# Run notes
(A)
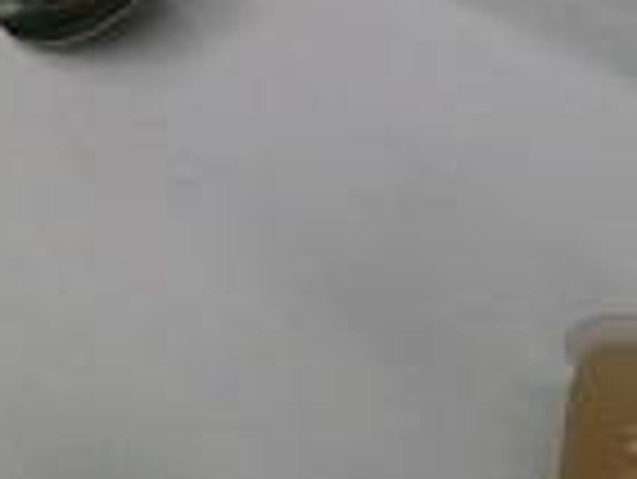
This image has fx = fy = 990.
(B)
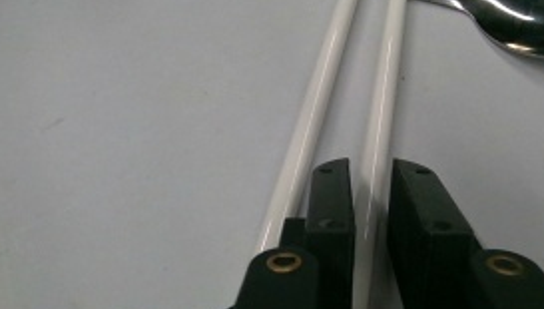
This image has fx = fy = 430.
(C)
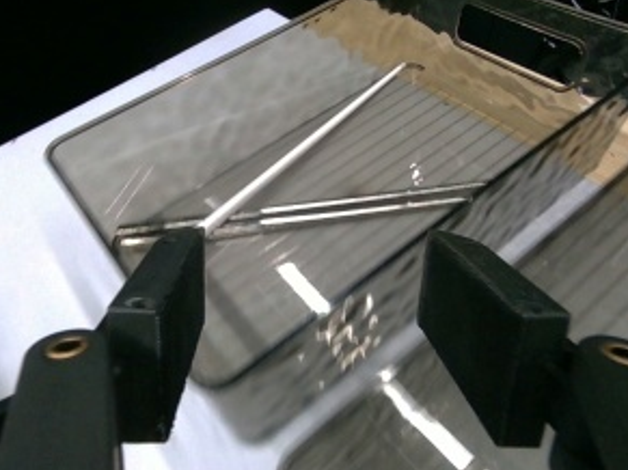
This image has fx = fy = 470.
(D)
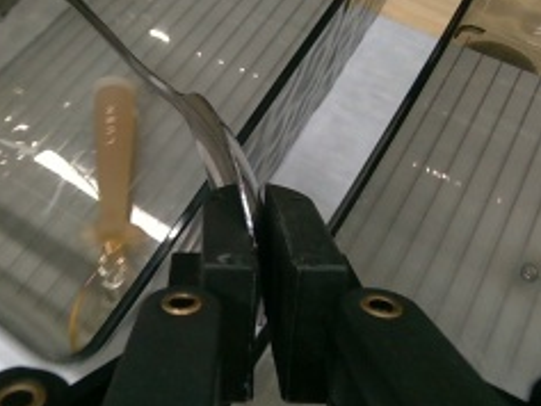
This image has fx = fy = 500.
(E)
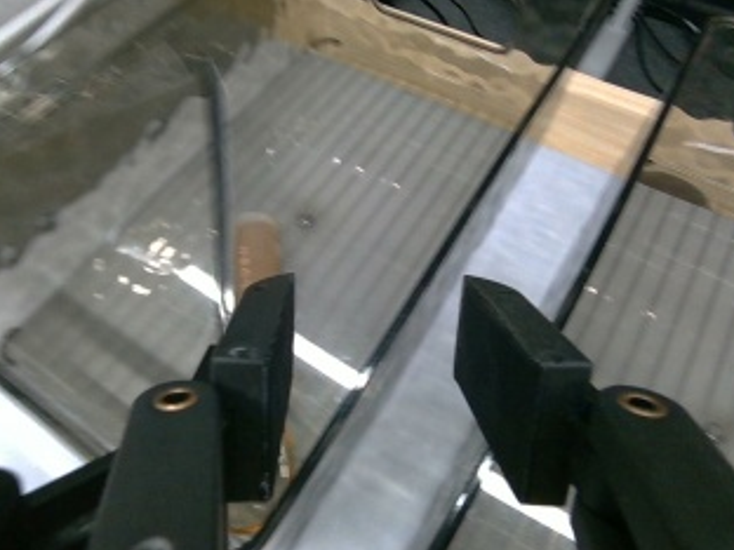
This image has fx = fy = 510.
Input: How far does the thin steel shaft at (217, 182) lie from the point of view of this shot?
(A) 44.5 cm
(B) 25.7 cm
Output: B
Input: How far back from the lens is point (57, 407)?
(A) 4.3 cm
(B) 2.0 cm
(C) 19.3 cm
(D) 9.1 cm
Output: C
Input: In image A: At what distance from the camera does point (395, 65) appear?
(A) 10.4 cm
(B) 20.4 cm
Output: B
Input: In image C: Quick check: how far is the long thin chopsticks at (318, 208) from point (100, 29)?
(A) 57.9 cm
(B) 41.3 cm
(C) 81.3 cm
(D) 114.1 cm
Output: B
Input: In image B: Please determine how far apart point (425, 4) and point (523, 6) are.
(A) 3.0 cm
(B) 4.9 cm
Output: A
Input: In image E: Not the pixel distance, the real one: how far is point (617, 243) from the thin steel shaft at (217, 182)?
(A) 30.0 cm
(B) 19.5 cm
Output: B
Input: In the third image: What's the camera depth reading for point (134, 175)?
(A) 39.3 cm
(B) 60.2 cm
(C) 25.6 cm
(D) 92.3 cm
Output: C
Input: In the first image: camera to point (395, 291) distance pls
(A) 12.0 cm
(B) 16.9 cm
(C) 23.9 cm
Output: B
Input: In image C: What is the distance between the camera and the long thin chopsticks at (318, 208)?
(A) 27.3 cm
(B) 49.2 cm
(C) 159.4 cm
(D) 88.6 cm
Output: A
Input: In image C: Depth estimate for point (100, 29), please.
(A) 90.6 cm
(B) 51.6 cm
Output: B
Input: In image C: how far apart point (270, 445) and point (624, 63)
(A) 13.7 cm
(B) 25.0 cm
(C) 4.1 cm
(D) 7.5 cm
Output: B
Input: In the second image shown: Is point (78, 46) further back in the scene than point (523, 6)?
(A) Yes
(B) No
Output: A
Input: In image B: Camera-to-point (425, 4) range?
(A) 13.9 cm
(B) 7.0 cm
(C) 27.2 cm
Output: A
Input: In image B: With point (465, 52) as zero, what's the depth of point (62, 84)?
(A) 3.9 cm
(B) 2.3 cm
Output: B
